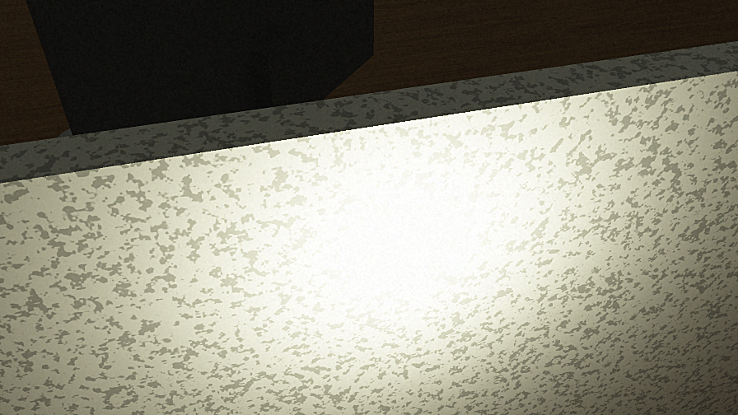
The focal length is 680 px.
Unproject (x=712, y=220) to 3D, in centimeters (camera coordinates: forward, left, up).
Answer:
(30.6, -15.5, -0.6)

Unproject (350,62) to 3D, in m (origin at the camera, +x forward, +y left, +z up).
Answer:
(1.093, 0.030, 0.233)

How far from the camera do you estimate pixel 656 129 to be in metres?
0.258

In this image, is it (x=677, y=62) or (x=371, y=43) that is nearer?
(x=677, y=62)

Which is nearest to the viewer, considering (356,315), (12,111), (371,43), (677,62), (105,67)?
(677,62)

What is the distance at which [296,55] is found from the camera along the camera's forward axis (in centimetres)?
94.3

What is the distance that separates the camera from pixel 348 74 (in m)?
1.101

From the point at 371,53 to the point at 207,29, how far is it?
435 mm

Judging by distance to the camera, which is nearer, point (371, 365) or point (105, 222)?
point (105, 222)

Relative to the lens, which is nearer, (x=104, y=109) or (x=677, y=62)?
(x=677, y=62)

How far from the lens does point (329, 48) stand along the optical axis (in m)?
1.019

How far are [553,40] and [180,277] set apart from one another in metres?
2.800

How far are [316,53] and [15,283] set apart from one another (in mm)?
806

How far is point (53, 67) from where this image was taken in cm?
59.9

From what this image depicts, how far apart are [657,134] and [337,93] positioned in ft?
7.496

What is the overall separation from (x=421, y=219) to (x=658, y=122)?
9.7cm

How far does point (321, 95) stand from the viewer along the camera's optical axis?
1.044 metres

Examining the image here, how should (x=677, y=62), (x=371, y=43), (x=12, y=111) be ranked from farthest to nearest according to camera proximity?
(x=12, y=111), (x=371, y=43), (x=677, y=62)

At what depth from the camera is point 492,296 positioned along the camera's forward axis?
29.8 centimetres

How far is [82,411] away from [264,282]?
9.6 cm

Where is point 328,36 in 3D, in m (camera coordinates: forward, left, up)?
(1.002, 0.060, 0.253)

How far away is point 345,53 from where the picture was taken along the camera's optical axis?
106.7 cm

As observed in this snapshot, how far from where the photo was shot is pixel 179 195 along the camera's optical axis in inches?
8.60
